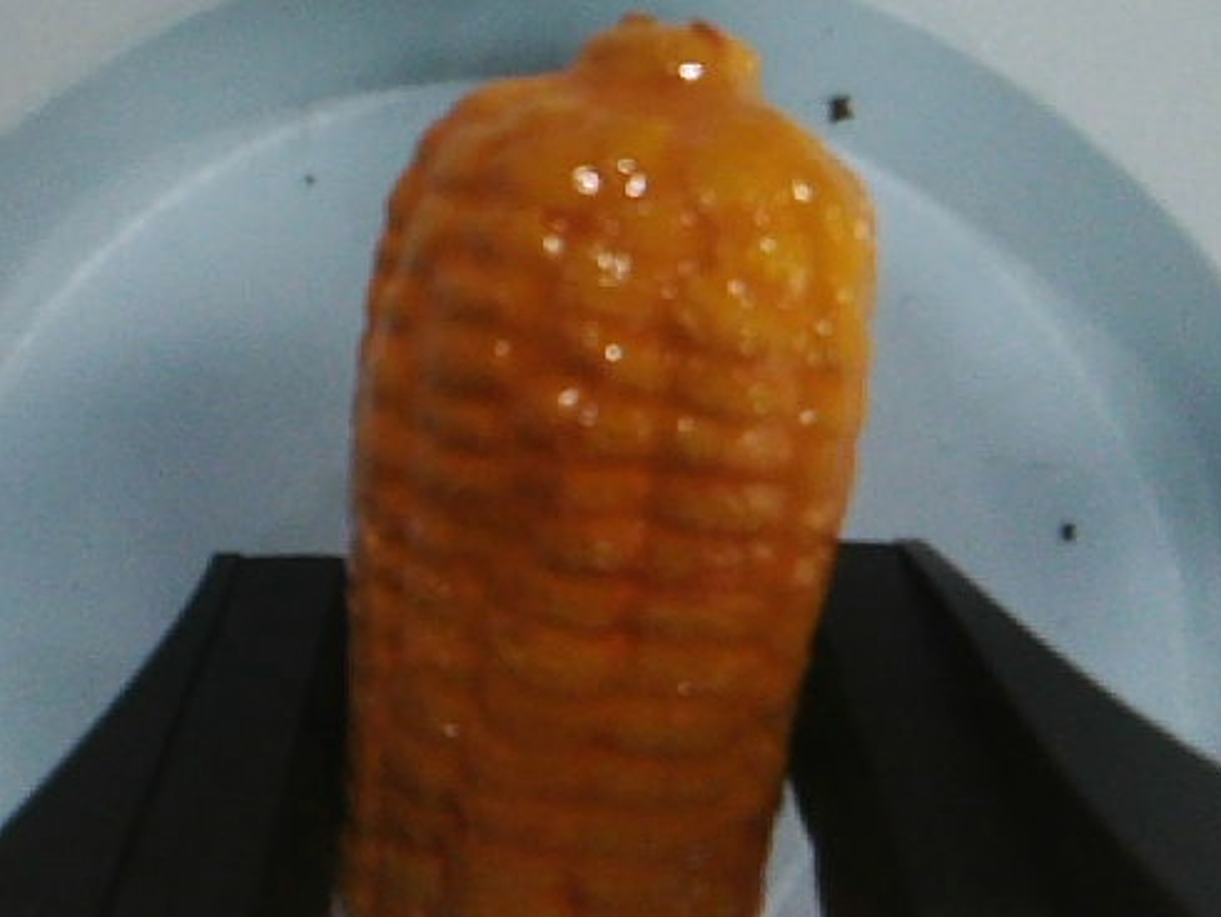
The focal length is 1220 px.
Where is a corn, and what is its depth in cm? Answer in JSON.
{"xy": [616, 352], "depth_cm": 8.6}
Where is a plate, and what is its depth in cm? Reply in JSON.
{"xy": [85, 387], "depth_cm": 15.3}
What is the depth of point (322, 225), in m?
0.155
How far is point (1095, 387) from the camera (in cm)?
15.1
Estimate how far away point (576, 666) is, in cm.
8.9
